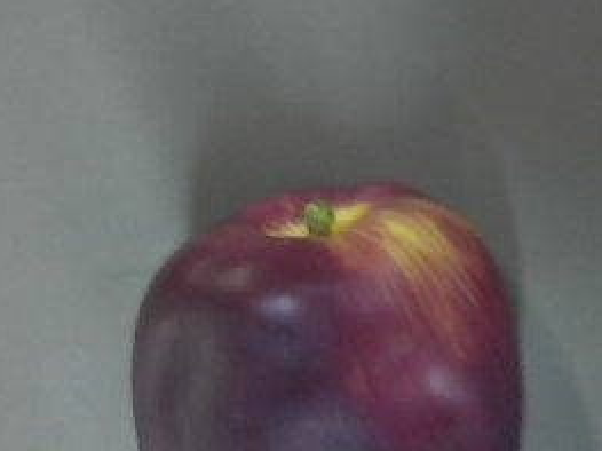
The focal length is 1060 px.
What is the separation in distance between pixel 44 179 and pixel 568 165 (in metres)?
0.116

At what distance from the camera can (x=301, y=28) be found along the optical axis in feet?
0.748

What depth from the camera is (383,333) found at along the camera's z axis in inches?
7.23

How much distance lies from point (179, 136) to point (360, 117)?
0.132 ft

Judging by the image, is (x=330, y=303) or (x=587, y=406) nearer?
(x=330, y=303)

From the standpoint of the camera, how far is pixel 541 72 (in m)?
0.222

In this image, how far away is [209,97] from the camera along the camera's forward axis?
23.4cm

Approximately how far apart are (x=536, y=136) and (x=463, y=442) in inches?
2.85

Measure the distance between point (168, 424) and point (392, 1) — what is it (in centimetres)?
9.8

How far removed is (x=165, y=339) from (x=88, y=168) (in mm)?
57

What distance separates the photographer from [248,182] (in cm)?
23.6

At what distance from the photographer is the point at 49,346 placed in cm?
24.9

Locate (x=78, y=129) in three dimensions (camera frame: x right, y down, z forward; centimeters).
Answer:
(-4.9, -2.2, 23.9)

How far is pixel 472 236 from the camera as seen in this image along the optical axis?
0.201m

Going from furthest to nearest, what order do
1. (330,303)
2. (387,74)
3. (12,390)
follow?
(12,390) > (387,74) > (330,303)

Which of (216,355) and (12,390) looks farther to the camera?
(12,390)

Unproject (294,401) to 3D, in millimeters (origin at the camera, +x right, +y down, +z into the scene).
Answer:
(-1, 30, 183)

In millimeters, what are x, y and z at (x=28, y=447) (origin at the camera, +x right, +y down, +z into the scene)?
(-63, 51, 254)

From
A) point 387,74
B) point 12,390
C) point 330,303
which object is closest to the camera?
point 330,303

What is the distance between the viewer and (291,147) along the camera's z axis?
23.3 cm

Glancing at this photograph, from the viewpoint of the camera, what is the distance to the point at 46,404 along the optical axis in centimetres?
25.2

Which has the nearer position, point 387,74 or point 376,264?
point 376,264

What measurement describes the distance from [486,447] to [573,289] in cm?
5.4
